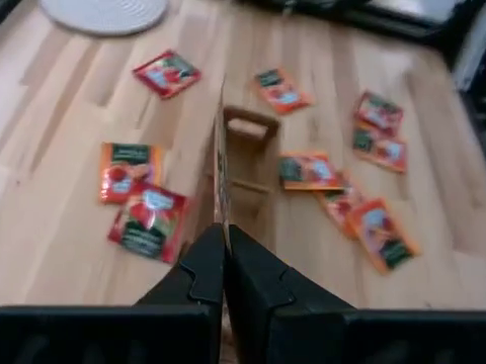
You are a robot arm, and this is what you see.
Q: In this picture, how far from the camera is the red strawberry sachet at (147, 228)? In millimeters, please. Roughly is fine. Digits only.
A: 330
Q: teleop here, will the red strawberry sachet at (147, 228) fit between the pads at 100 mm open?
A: Yep.
